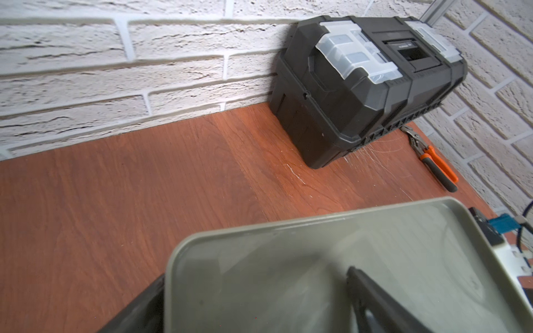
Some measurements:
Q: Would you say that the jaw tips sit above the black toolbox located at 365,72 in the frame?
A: No.
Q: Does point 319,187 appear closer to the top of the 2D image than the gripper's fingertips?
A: Yes.
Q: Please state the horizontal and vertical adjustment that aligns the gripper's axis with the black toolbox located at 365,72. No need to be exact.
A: Right by 14 centimetres, then up by 9 centimetres.
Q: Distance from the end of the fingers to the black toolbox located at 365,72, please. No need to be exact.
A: 28 centimetres.
